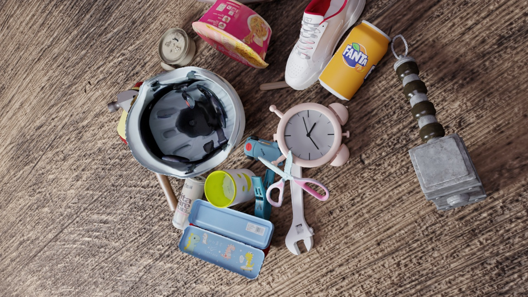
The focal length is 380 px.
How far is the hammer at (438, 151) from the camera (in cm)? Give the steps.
Opposite edges: (393, 39), (466, 205)
True span across the view ≈ 32.0 cm
Span in pixels = √((466 - 393)² + (205 - 39)²) = 181 px
Depth = focal length × true span / span in pixels = 380 × 32.0 / 181 = 67.2 cm
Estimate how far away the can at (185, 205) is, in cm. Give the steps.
Opposite edges: (199, 175), (181, 230)
True span across the view ≈ 14.4 cm
Span in pixels = √((199 - 181)² + (230 - 175)²) = 58 px
Depth = focal length × true span / span in pixels = 380 × 14.4 / 58 = 94.3 cm
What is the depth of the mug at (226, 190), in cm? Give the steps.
Opposite edges: (204, 188), (253, 188)
True span across the view ≈ 11.3 cm
Span in pixels = 253 - 204 = 49 px
Depth = focal length × true span / span in pixels = 380 × 11.3 / 49 = 87.6 cm
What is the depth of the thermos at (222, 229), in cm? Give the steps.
Opposite edges: (189, 223), (267, 254)
True span across the view ≈ 19.9 cm
Span in pixels = √((267 - 189)² + (254 - 223)²) = 84 px
Depth = focal length × true span / span in pixels = 380 × 19.9 / 84 = 90.0 cm
